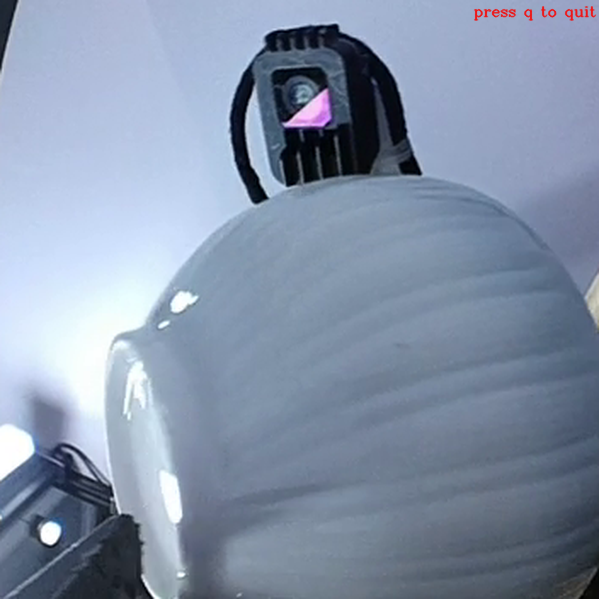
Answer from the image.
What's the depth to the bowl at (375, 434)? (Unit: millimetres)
approx. 87mm
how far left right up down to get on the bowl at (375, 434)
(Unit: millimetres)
1mm left; 26mm up
